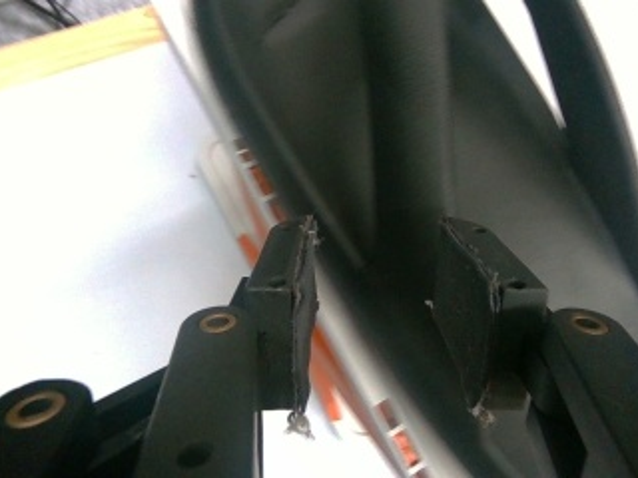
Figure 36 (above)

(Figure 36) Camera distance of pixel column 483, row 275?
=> The picture puts pixel column 483, row 275 at a depth of 7.8 cm.
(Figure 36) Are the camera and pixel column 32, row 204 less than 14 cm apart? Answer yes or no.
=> no
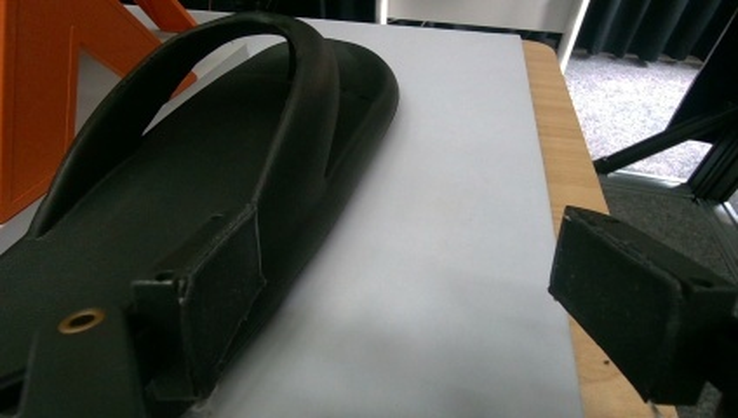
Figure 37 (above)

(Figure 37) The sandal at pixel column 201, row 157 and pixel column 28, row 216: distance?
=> The distance of the sandal at pixel column 201, row 157 from pixel column 28, row 216 is about 7.4 cm.
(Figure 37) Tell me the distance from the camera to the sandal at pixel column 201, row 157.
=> The picture puts the sandal at pixel column 201, row 157 at a depth of 17.4 cm.
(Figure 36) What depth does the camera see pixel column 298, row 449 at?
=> Looking through the camera, pixel column 298, row 449 is about 30.1 cm away.
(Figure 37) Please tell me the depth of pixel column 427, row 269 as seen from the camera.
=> The depth of pixel column 427, row 269 is 15.5 cm.
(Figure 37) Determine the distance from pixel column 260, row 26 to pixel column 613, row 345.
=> Measured in 3D, the distance from pixel column 260, row 26 to pixel column 613, row 345 is 19.7 cm.
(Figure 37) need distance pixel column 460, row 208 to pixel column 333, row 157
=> Between pixel column 460, row 208 and pixel column 333, row 157, the distance is 6.5 cm.
